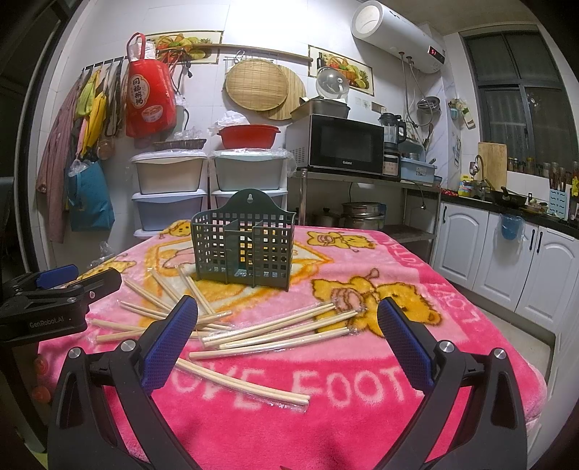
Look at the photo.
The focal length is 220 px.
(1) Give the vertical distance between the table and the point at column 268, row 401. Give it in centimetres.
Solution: About 0.0 cm
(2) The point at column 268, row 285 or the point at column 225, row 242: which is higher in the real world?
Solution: The point at column 225, row 242
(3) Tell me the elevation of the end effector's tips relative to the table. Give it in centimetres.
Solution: About 11.3 cm
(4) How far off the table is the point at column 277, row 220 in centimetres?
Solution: About 10.3 cm
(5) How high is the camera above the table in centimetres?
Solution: About 18.3 cm
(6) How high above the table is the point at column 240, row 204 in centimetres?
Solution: About 13.0 cm
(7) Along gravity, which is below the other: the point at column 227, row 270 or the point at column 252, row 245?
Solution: The point at column 227, row 270
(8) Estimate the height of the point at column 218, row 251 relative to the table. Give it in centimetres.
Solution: About 5.8 cm
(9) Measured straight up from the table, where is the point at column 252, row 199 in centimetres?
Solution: About 13.9 cm
